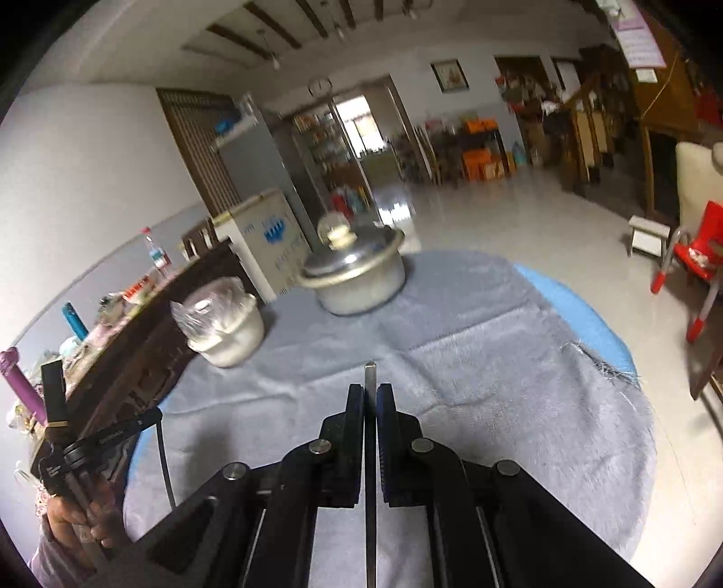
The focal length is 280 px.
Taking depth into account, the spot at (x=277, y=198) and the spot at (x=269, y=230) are 0.49 m apart.
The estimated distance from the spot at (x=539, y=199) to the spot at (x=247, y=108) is 3.15 m.
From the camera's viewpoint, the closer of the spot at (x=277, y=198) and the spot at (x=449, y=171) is the spot at (x=277, y=198).
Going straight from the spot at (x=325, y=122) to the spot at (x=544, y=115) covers 3.32 m.
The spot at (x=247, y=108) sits 2.09 m from the camera.
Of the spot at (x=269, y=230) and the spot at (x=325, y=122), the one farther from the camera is the spot at (x=325, y=122).
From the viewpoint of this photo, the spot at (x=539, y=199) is 2.20 m away.
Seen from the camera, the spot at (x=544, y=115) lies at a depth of 1.70 m.
